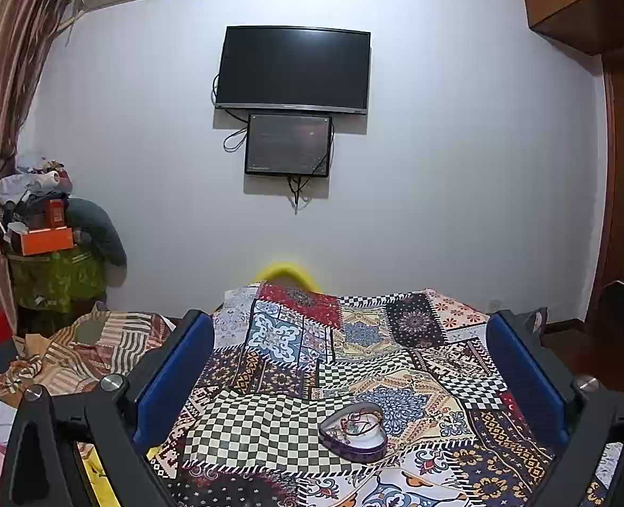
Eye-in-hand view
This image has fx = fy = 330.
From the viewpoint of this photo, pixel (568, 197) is 5.3 ft away.
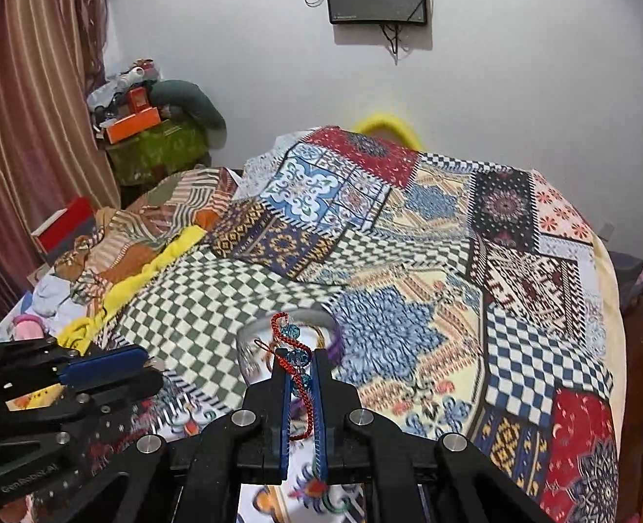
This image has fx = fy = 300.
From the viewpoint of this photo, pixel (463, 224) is 1.6 ft away.
